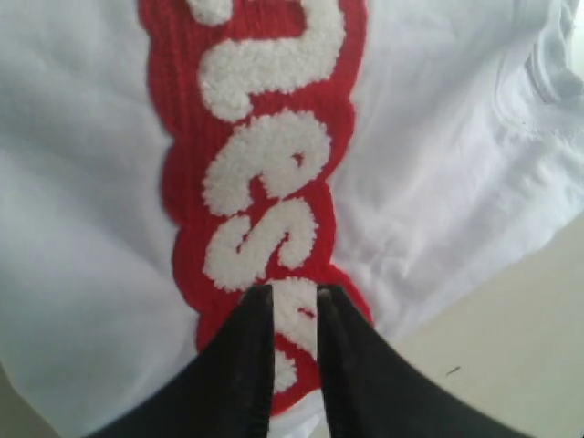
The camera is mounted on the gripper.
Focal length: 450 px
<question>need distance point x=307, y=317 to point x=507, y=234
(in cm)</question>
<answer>I get 14.2 cm.</answer>
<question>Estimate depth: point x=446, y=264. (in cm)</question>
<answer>About 23.0 cm.</answer>
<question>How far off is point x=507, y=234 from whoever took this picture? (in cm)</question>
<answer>25.5 cm or so.</answer>
